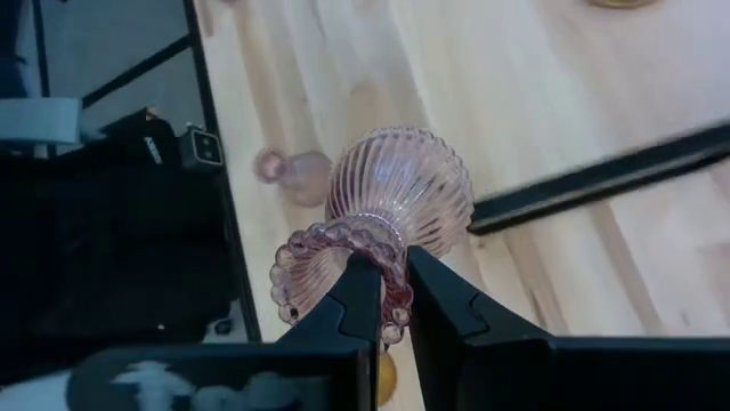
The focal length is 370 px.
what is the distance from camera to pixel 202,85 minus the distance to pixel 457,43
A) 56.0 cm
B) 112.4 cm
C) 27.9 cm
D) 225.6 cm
C) 27.9 cm

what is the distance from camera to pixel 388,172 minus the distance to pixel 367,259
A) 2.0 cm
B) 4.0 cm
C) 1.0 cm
B) 4.0 cm

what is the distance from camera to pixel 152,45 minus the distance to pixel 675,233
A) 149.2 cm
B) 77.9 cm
A) 149.2 cm

